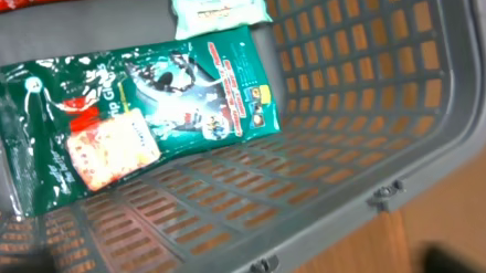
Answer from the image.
Scanning the photo from its left edge to its right, does the centre come before or after the green packet near (101, 113)?

after

Measuring sideways from the green packet near (101, 113), which edge of the frame, left or right, could a ruler reach only in the longest distance?

right

